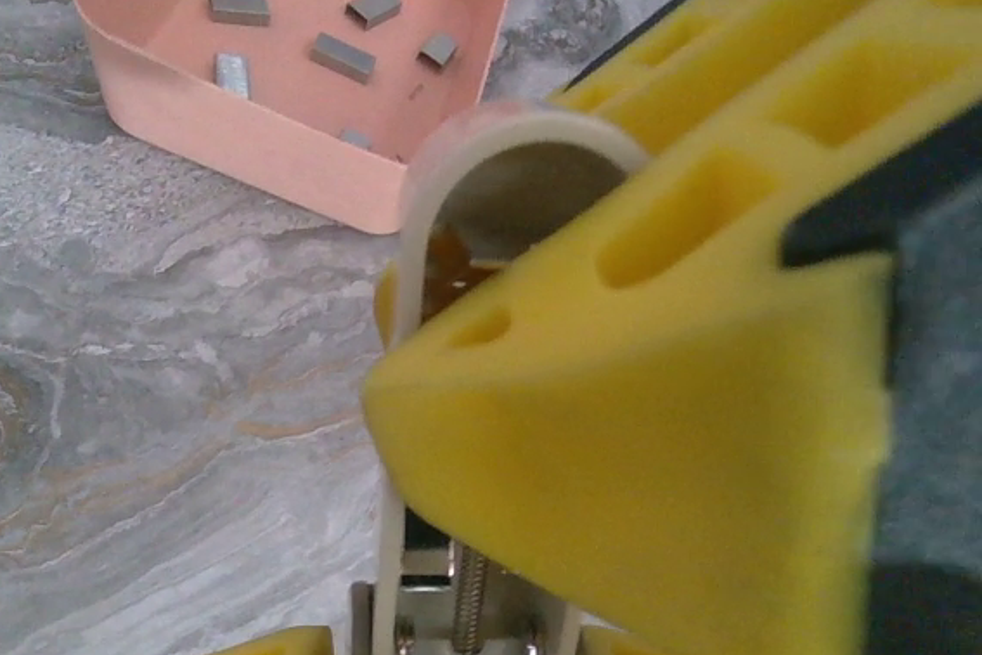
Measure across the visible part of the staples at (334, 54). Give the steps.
True span ≈ 2.7 cm
Edge pixels: (312, 44), (372, 72)
Apparent span = sqrt((372 - 312)^2 + (72 - 44)^2) = 66 px
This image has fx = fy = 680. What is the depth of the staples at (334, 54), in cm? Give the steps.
Depth = focal length * true span / apparent span = 680 * 2.7 / 66 = 27.8 cm
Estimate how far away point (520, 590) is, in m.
0.076
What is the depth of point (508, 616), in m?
0.078
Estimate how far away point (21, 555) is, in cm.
17.5
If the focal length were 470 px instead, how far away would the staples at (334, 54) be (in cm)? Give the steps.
Depth = focal length * true span / apparent span = 470 * 2.7 / 66 = 19.2 cm
